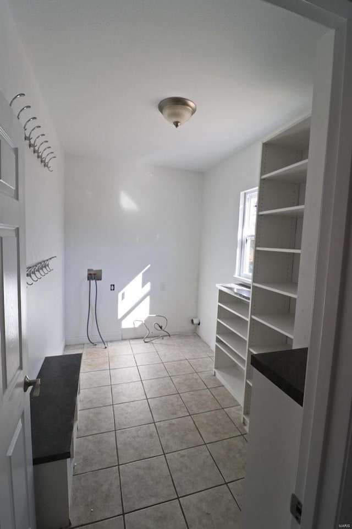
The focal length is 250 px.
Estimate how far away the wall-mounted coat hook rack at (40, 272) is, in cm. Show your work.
Edges: (26, 275), (56, 257)
Physical size ≈ 28.3 cm
Apparent size = √((56 - 26)² + (275 - 257)²) = 35 px
Distance = focal length · physical size / apparent size = 250 · 28.3 / 35 = 202.1 cm
